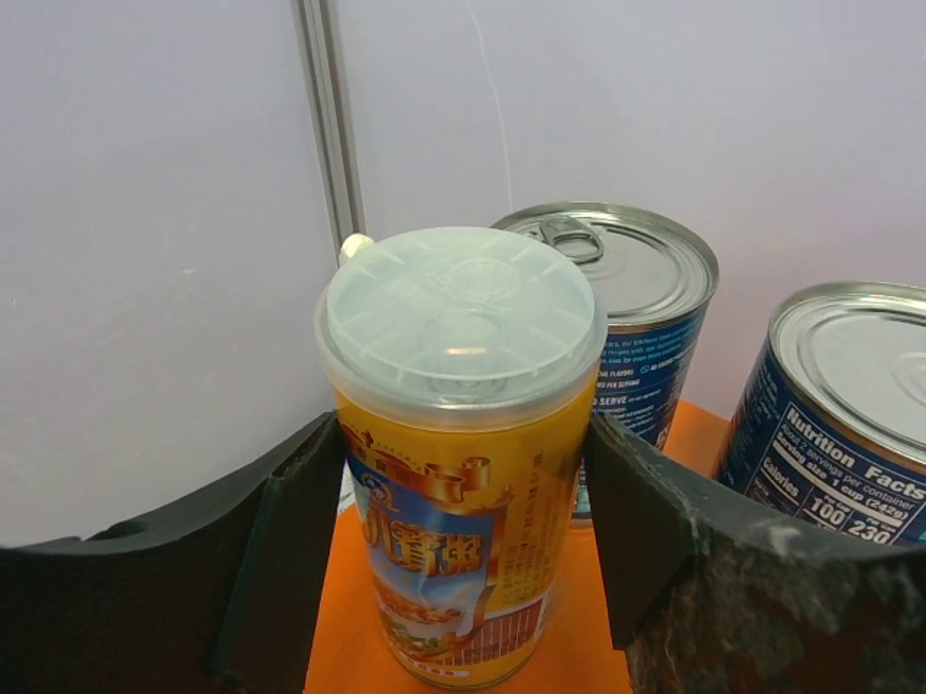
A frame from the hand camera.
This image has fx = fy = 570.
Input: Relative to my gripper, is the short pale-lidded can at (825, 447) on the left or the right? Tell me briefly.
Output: The short pale-lidded can at (825, 447)? right.
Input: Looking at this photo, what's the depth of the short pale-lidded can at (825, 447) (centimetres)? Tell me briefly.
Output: Close to 14.5 cm.
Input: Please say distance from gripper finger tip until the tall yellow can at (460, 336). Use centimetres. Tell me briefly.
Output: Close to 4.2 cm.
